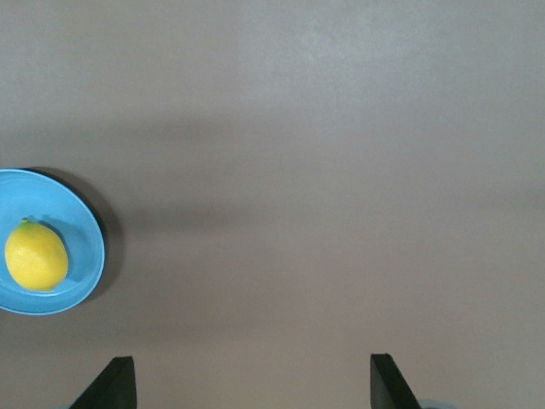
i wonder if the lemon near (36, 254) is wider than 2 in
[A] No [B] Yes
[B]
